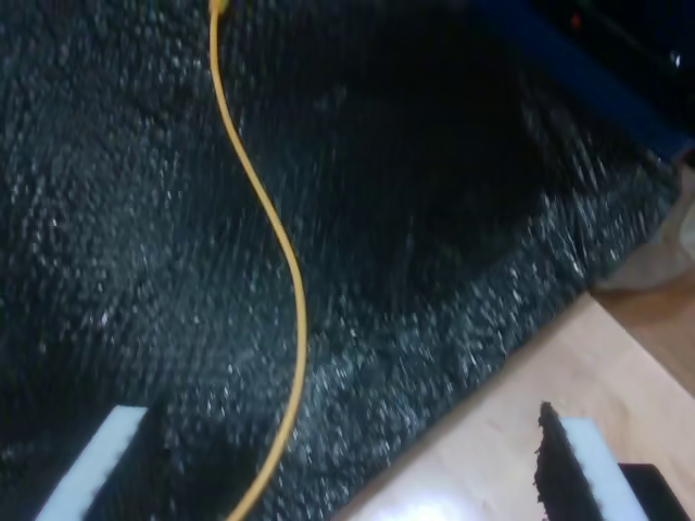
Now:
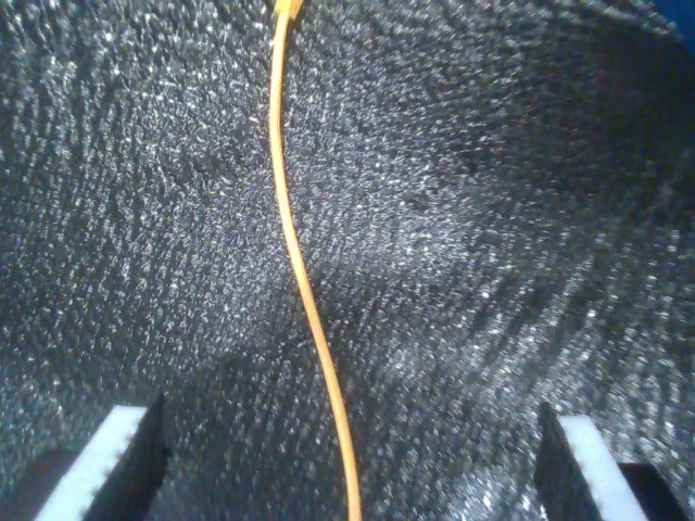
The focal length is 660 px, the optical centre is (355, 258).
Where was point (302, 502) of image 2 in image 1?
[263, 290]
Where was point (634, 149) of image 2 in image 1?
[449, 69]
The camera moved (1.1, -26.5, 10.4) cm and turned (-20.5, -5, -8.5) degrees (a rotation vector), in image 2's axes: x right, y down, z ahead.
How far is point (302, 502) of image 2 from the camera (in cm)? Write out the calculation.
Same point in image 1: (263, 290)
Lens distortion: small
Corrected for the turn = (263, 290) rotated by (20.5, 5, 8.5) degrees = (333, 38)
Parallax in y = 38 - 502 = -464 px
Pixels from centre = 38 - 258 = -220 px
Depth = (focal length * move down - pixels from centre * move ahead) / parallax = (660 * (-26.5) - (-220) * 10.4) / (-464) = (-17490 - (-2288)) / (-464) = -15202 / (-464) = 32.8 cm
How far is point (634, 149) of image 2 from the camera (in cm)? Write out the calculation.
Same point in image 1: (449, 69)
Lens distortion: small
Corrected for the turn = (449, 69) rotated by (20.5, 5, 8.5) degrees = (586, -211)
Parallax in y = -211 - 149 = -360 px
Pixels from centre = -211 - 258 = -469 px
Depth = (focal length * move down - pixels from centre * move ahead) / parallax = (660 * (-26.5) - (-469) * 10.4) / (-360) = (-17490 - (-4877.6)) / (-360) = -12612.4 / (-360) = 35.0 cm
